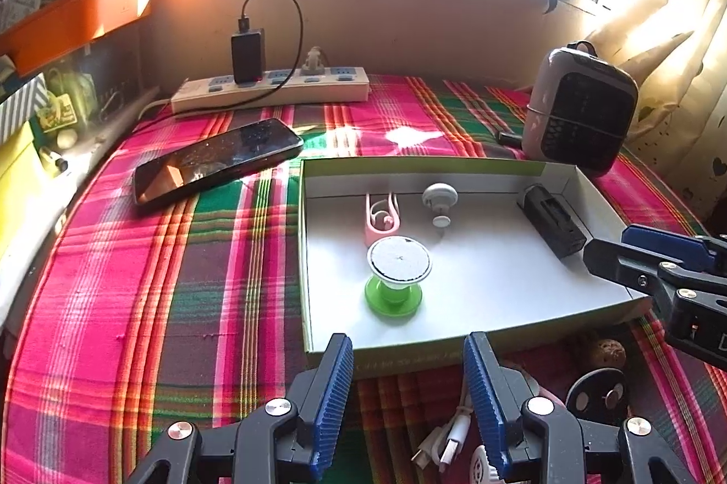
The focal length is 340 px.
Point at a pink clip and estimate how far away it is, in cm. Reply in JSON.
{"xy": [380, 222], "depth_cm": 22.4}
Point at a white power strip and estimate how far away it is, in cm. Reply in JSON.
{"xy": [344, 83], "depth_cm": 36.7}
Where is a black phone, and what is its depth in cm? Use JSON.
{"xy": [252, 148], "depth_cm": 26.9}
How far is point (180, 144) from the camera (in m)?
0.29
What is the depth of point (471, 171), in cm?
26.2
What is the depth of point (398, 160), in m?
0.24
